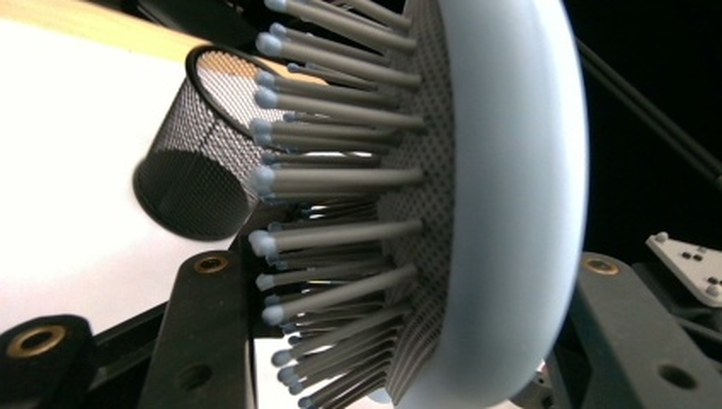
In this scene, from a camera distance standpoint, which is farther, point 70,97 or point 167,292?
point 70,97

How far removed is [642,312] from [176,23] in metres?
1.045

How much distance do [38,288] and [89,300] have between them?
21mm

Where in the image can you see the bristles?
(341,179)

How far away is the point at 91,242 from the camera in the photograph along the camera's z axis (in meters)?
0.201

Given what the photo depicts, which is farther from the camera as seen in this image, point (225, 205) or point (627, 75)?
point (627, 75)

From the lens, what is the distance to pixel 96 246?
20.2 cm

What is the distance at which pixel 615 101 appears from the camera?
97.6 cm

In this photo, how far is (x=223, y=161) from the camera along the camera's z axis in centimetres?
20.8

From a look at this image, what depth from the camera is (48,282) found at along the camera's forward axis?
17.6cm

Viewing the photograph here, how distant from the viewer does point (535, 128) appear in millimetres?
48

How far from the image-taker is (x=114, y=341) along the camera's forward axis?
0.221 ft

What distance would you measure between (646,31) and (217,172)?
3.735ft

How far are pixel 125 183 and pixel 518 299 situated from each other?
258 millimetres

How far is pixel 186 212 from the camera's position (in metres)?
0.232

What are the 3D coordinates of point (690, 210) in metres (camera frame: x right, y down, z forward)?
(0.834, 0.014, 0.928)

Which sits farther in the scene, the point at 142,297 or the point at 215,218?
the point at 215,218

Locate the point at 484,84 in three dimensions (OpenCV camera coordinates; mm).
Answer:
(17, -17, 51)
